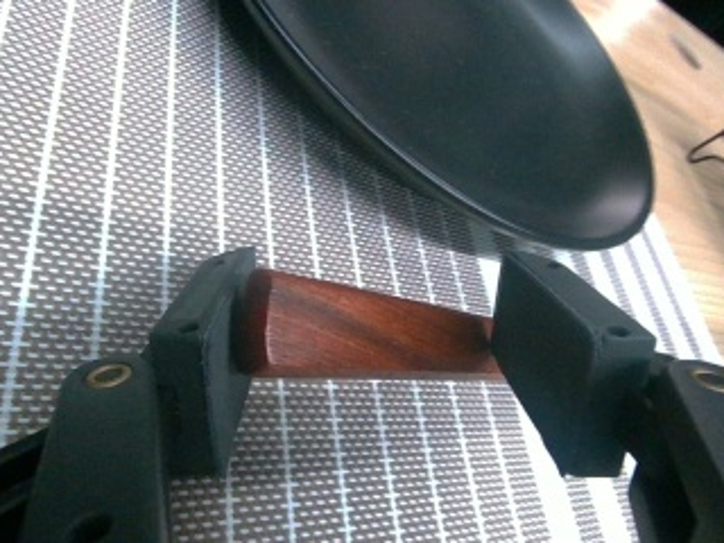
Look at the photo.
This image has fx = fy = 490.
Estimate the distance between the camera and the wooden-handled knife seen at (360, 335).
Answer: 0.087 meters
the striped placemat seen at (21, 227) or the black plate seen at (462, 102) nearer to camera
Answer: the striped placemat
How far from the camera would you say point (589, 71) is?
Answer: 0.250 meters
